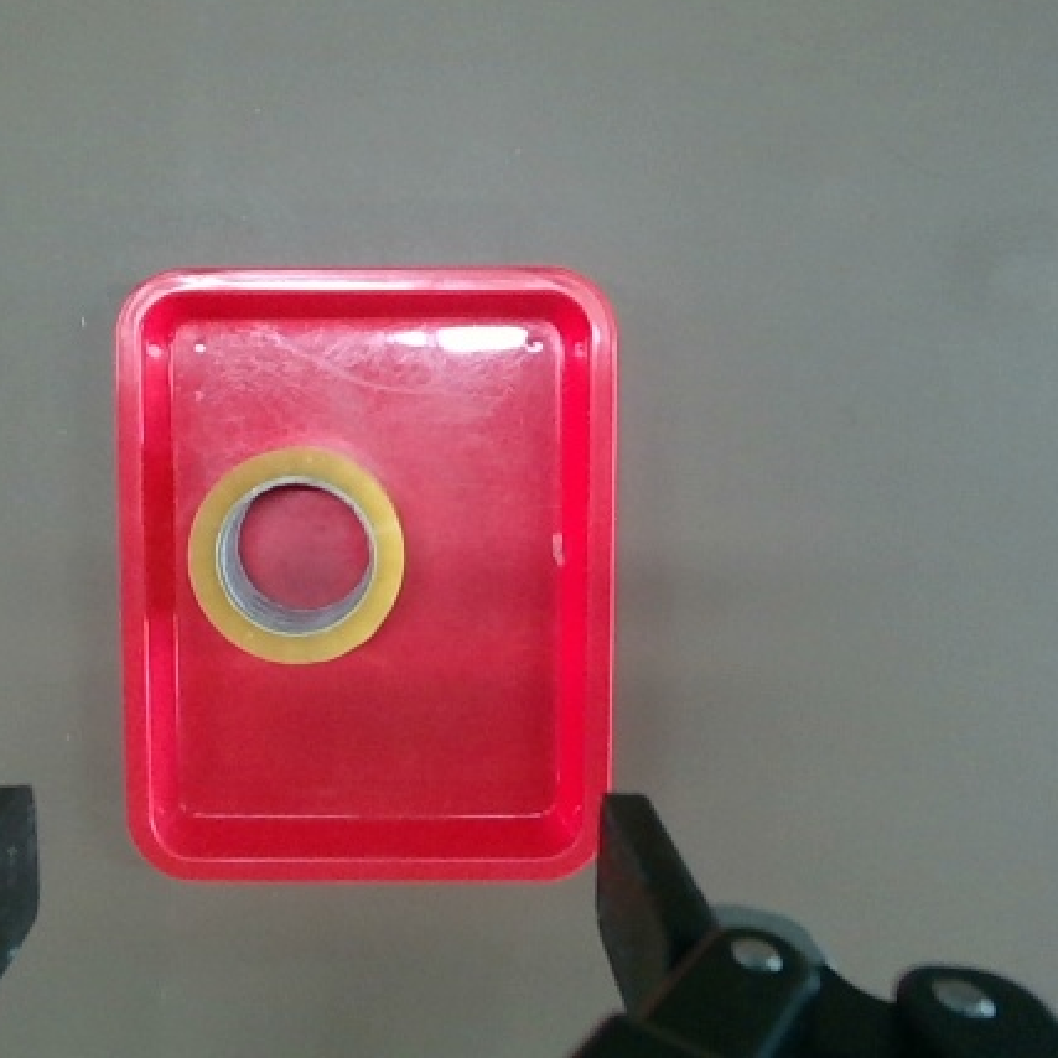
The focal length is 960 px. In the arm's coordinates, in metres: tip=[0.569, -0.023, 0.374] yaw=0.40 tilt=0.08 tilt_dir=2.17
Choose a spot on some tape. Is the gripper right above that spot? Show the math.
Tape: at (281, 635)
Spot straight below the gripper: (374, 560)
Error right in the picture ≈ -0.049 m
Error up in the picture ≈ -0.039 m
Picture right, in the arm's axes = (cos(yaw), sin(yaw)) = (cos(0.40), sin(0.40)) = (0.921, 0.389)
Picture up, in the arm's axes = (-sin(yaw), cos(yaw)) = (-0.389, 0.921)
Move = error right × picture right + error up × picture up = -0.049 × (0.921, 0.389) + (-0.039) × (-0.389, 0.921) = (-0.030, -0.055) m
Target = tip + move = (0.569, -0.023) + (-0.030, -0.055) = (0.539, -0.078) m
Length of the move = √((-0.030)² + (-0.055)²) = 0.063 m
Lined up (within 0.02 m)? 0.063 ≥ 0.02, so no
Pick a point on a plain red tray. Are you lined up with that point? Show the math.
Plain red tray: at (437, 754)
Spot straight below the gripper: (374, 560)
Error right in the picture ≈ 0.034 m
Error up in the picture ≈ -0.121 m
Picture right, in the arm's axes = (cos(yaw), sin(yaw)) = (cos(0.40), sin(0.40)) = (0.921, 0.389)
Picture up, in the arm's axes = (-sin(yaw), cos(yaw)) = (-0.389, 0.921)
Move = error right × picture right + error up × picture up = 0.034 × (0.921, 0.389) + (-0.121) × (-0.389, 0.921) = (0.078, -0.098) m
Target = tip + move = (0.569, -0.023) + (0.078, -0.098) = (0.647, -0.121) m
Length of the move = √(0.078² + (-0.098)²) = 0.125 m
Lined up (within 0.02 m)? 0.125 ≥ 0.02, so no
